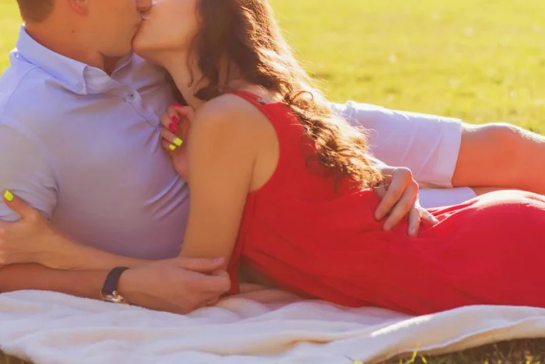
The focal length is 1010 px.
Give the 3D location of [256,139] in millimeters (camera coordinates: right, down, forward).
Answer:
(-51, -134, 3177)

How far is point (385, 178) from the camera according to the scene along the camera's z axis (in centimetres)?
350

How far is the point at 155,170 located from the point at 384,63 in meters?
7.63

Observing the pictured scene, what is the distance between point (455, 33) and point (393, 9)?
543cm

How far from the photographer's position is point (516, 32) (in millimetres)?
14388

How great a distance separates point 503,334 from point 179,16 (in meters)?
1.47

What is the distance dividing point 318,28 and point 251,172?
12.5m

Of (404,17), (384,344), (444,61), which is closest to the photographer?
(384,344)

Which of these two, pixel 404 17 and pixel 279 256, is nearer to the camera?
pixel 279 256

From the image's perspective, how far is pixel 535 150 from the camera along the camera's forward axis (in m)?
4.09

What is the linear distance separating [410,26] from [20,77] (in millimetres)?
12988

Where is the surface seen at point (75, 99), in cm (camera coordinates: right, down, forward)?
(-67, -28, 341)

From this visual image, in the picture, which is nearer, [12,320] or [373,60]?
[12,320]

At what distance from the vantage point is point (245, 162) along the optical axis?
319cm

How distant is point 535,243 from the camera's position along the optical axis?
3175 millimetres

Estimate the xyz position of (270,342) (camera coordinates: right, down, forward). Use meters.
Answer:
(-0.01, 0.48, 3.05)

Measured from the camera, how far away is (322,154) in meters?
3.25

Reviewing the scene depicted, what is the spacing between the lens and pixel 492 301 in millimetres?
3235

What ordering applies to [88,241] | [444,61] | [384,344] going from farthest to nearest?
[444,61], [88,241], [384,344]

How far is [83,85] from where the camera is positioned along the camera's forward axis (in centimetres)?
342

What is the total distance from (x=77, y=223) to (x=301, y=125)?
88 cm

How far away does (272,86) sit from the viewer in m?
3.32
